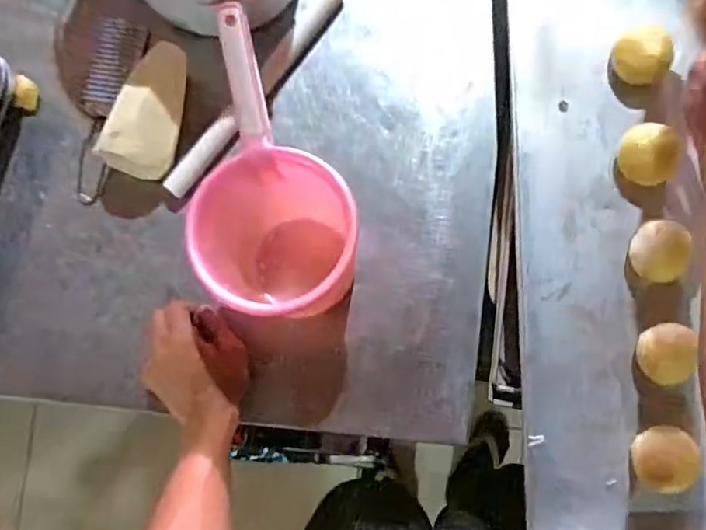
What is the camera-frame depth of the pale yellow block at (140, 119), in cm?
57.9
